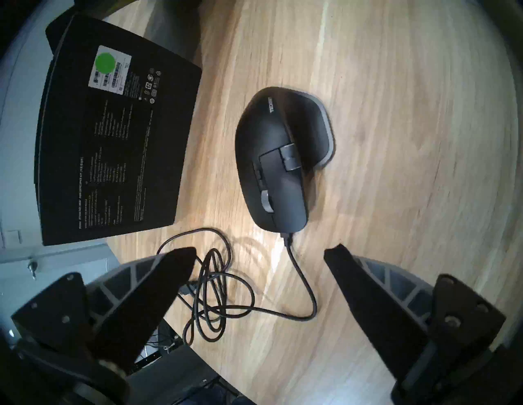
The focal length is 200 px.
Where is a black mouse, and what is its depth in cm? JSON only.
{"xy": [284, 134], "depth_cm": 13.1}
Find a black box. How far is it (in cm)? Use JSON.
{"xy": [119, 97], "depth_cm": 16.5}
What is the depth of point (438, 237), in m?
0.118
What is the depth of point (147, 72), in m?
0.179
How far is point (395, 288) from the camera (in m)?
0.067
